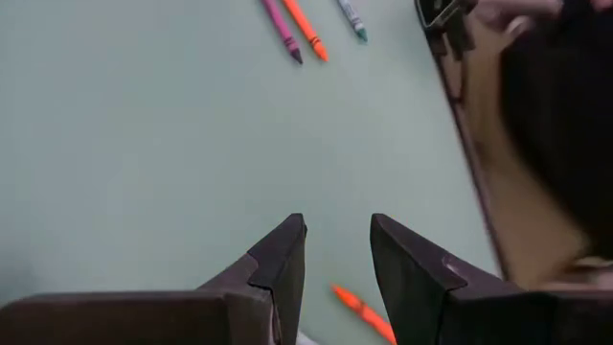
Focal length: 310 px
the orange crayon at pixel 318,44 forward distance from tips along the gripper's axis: 7.6 in
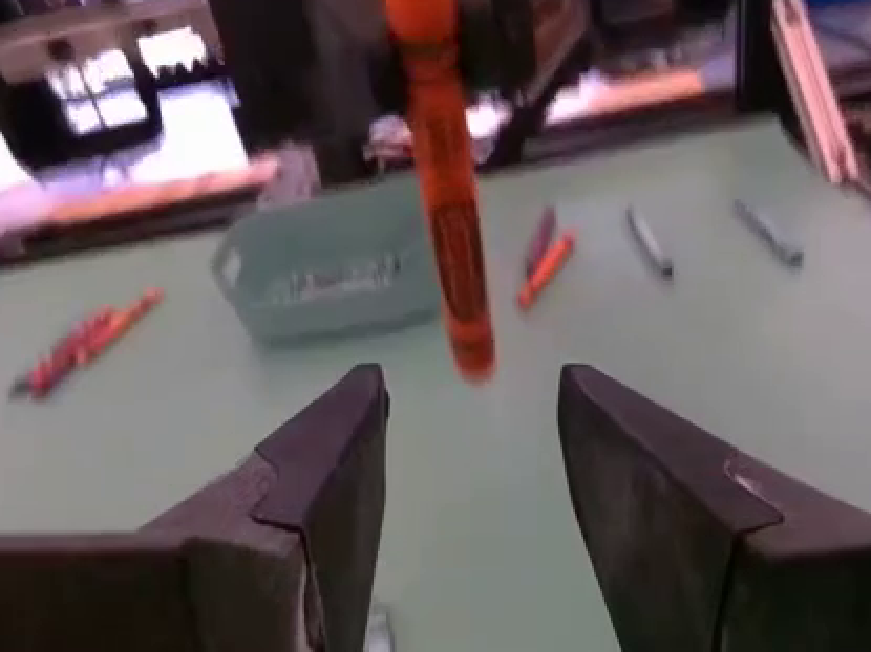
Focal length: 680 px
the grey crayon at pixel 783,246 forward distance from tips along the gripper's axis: 11.9 in
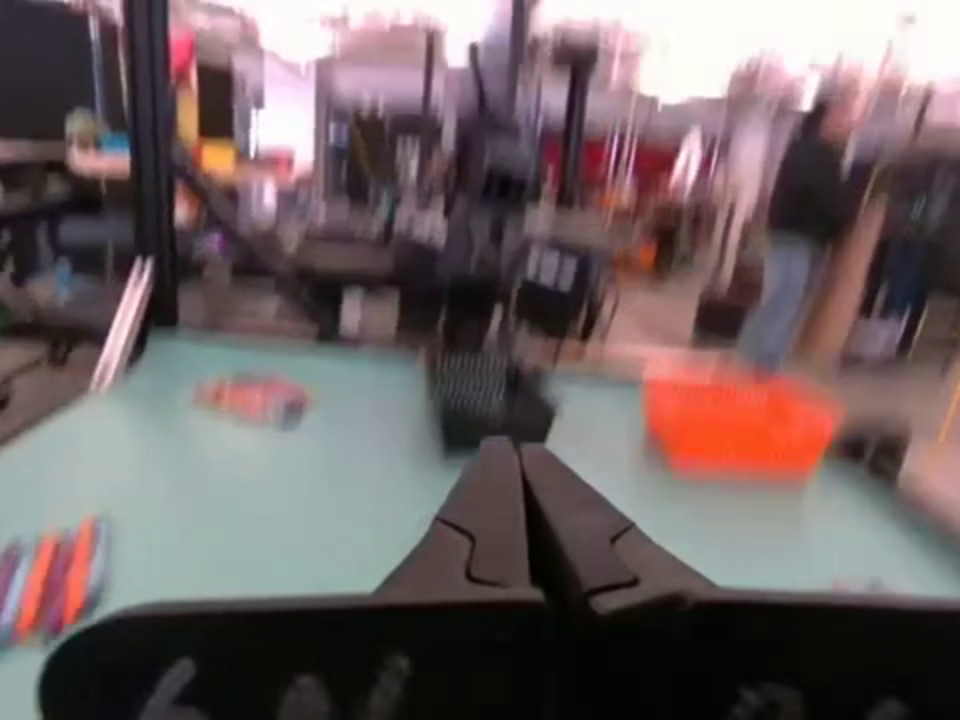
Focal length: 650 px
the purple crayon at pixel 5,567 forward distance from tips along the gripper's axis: 8.3 in
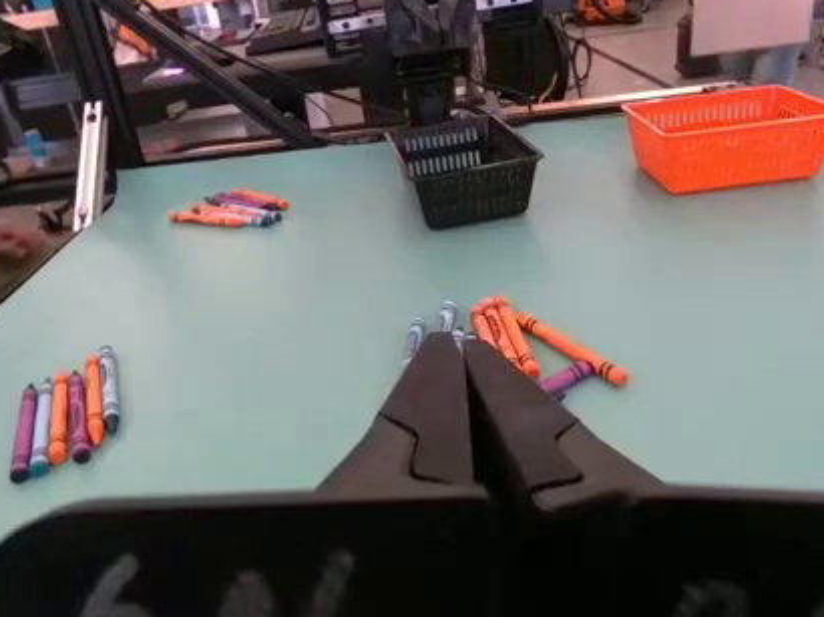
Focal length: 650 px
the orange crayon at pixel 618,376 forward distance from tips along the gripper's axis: 8.2 in
